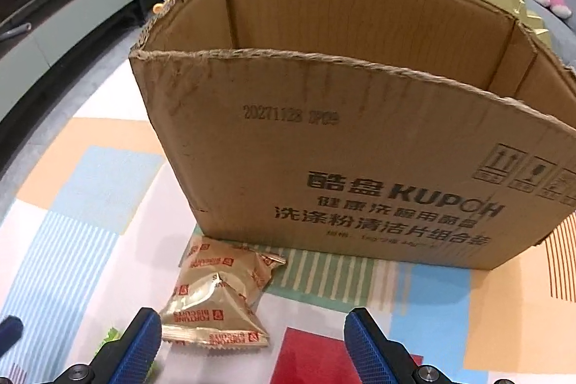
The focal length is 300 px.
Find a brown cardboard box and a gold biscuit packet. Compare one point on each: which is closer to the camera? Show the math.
Brown cardboard box: at (323, 106), depth ≈ 9.2 cm
Gold biscuit packet: at (222, 279), depth ≈ 16.7 cm
Compare the depths: 9.2 < 16.7
Closer to the camera: brown cardboard box
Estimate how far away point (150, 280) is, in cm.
21.0
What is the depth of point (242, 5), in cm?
18.1
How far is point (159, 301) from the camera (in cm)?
20.2
